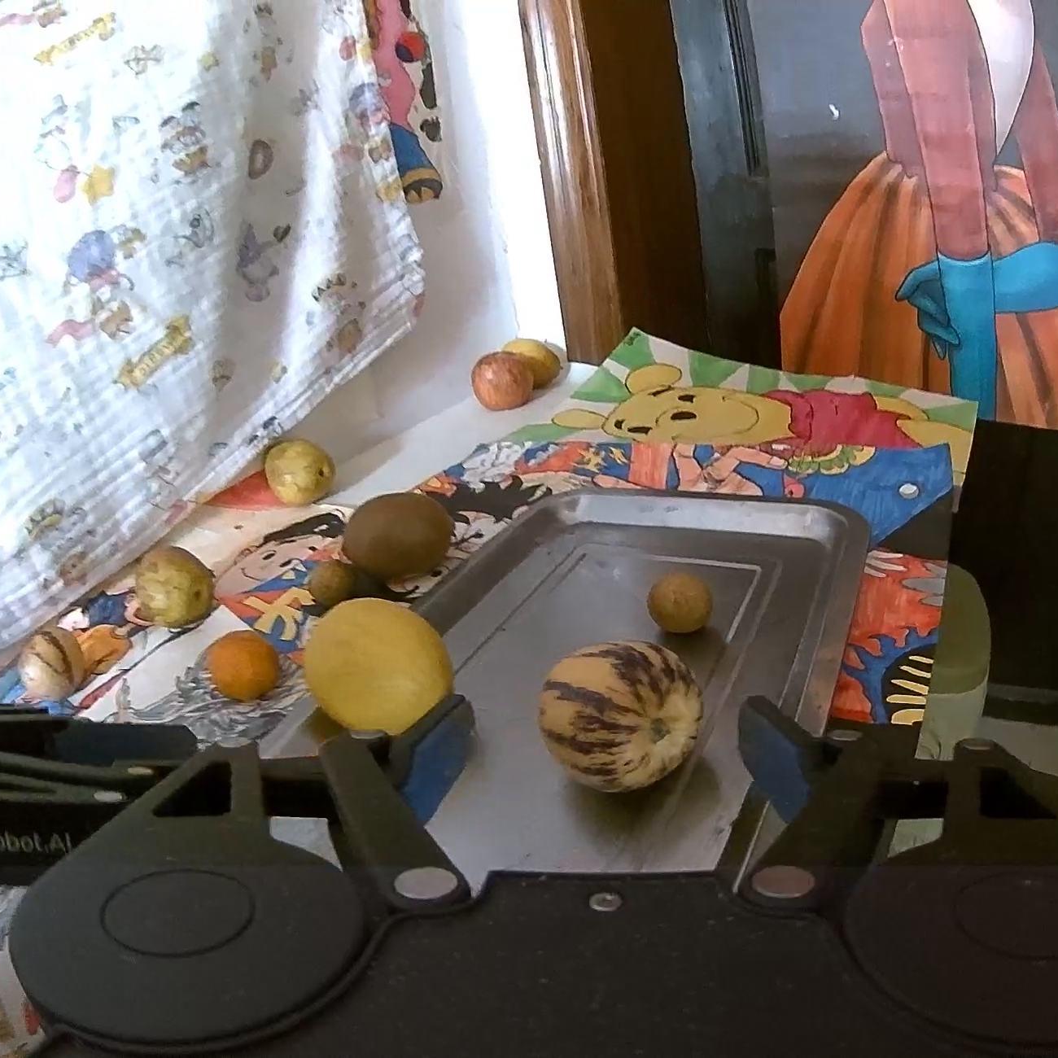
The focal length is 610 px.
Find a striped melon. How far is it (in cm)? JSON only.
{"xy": [620, 717], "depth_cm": 17.5}
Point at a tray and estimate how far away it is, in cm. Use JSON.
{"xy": [600, 553], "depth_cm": 33.9}
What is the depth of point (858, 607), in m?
0.260
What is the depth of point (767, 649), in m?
0.248
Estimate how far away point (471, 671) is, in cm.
26.9
